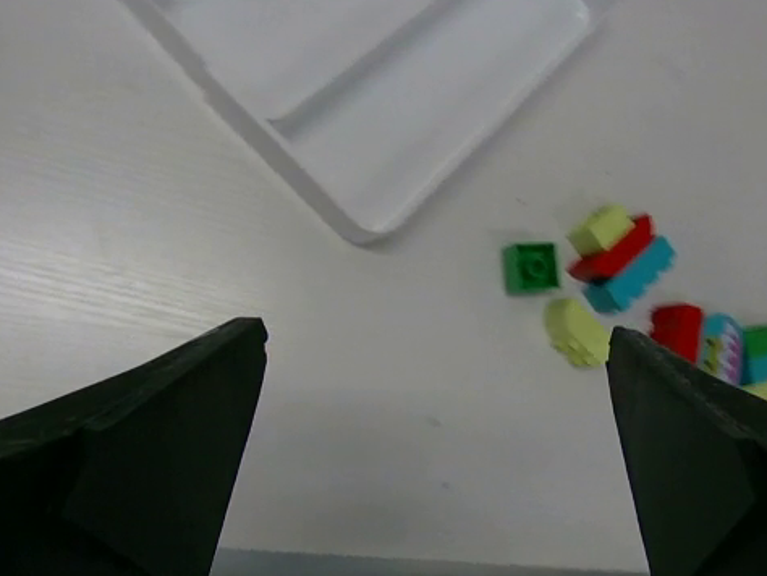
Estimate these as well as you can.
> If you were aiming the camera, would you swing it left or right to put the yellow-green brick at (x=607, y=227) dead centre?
Right
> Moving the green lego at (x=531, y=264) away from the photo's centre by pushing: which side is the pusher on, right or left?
Left
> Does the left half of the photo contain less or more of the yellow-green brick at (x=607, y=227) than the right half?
Less
